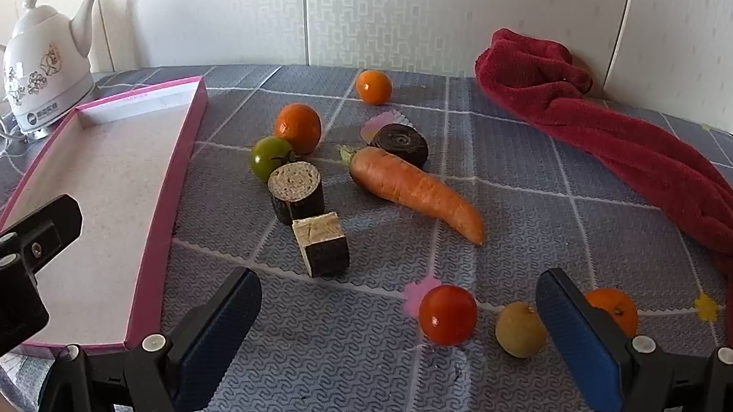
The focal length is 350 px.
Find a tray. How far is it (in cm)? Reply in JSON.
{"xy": [118, 153], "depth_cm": 25.9}
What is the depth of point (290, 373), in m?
0.139
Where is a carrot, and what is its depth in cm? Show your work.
Location: (378, 170)
Opposite edges: (341, 153), (483, 223)
Size in the image = sqrt((483 - 341)**2 + (223 - 153)**2) = 158 px
Physical size ~ 10.8 cm
Depth = focal length * physical size / size in the image = 350 * 10.8 / 158 = 23.9 cm
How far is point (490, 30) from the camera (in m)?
0.375
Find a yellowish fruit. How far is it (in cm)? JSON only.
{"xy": [519, 326], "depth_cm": 14.5}
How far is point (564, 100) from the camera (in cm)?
28.6
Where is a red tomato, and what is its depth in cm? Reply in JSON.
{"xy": [447, 313], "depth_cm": 15.0}
